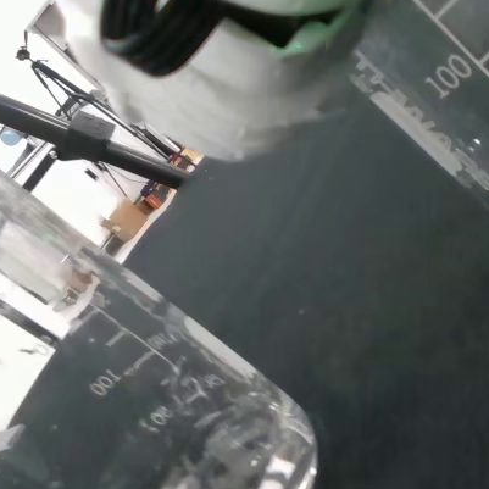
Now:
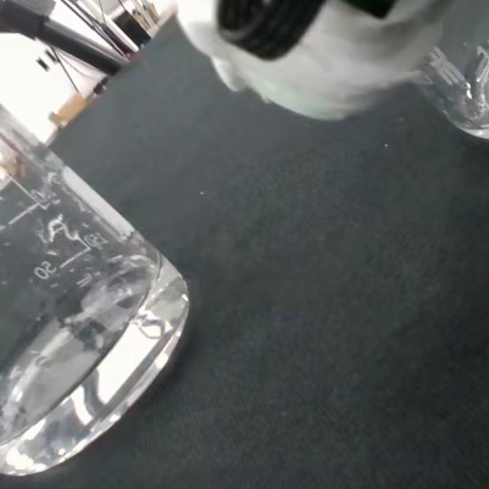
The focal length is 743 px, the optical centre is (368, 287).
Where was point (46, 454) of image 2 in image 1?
out of view
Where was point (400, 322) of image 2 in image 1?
out of view
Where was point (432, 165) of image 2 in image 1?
out of view
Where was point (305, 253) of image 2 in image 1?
[437, 381]
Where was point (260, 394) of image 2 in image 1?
out of view
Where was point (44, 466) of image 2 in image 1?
out of view
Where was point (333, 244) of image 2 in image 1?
[468, 371]
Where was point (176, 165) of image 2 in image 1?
[262, 282]
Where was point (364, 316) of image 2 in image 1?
out of view
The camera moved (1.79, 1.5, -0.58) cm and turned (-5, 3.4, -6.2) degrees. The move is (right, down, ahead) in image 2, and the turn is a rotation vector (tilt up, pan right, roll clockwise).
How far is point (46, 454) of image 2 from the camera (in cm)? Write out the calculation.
In image 1: out of view, so can't triangulate
Depth ~ 16.2 cm
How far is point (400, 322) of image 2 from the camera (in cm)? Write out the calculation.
In image 1: out of view, so can't triangulate
Depth ~ 12.6 cm
